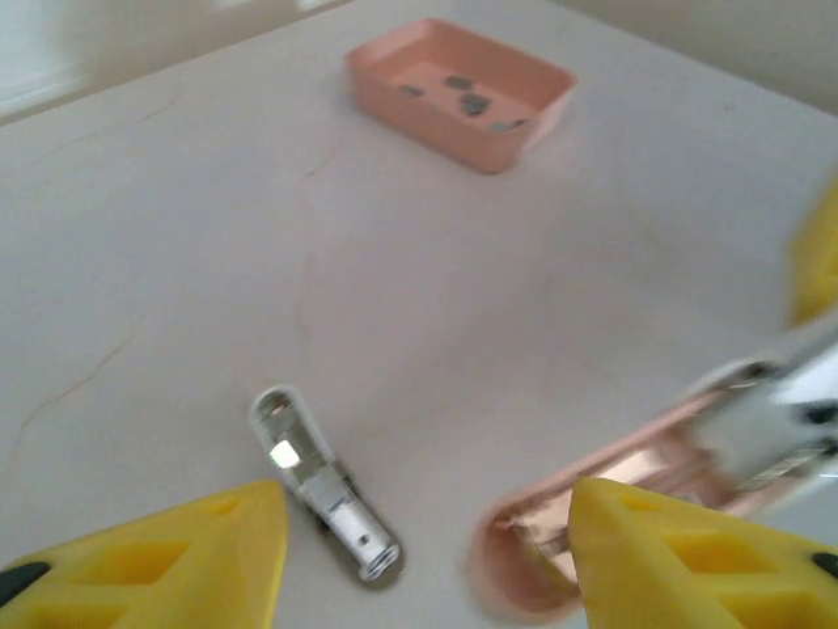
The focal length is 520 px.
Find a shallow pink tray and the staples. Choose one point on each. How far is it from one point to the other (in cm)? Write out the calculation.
Shallow pink tray: pixel (422, 121), depth ≈ 43.7 cm
Staples: pixel (474, 105), depth ≈ 49.3 cm
Gap across the image ≈ 6.2 cm
Depth gap = 49.3 - 43.7 = 5.6 cm
Straight-line distance = sqrt(gap across the image^2 + depth gap^2) = sqrt(6.2^2 + 5.6^2) = 8.4 cm
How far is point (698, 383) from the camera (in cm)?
31.5
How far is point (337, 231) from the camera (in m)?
0.383
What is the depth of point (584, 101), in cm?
51.4
